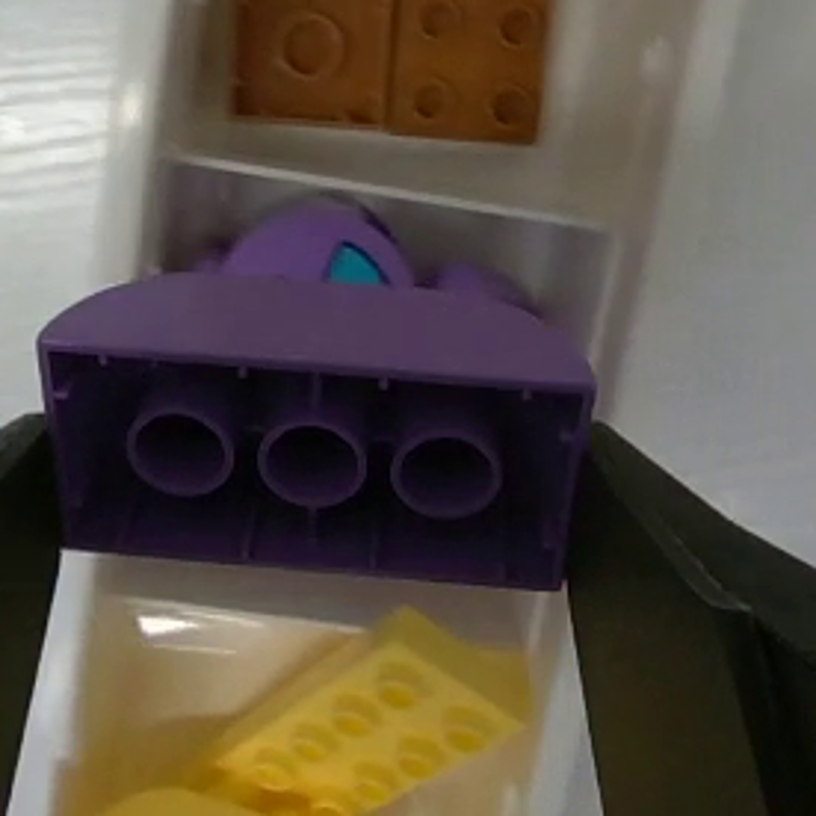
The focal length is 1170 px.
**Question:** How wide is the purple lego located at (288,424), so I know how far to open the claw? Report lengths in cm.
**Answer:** ~3.5 centimeters.

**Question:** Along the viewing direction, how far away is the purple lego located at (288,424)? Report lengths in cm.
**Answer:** ~13.2 centimeters.

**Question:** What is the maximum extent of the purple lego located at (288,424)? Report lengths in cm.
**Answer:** ~6.1 centimeters.

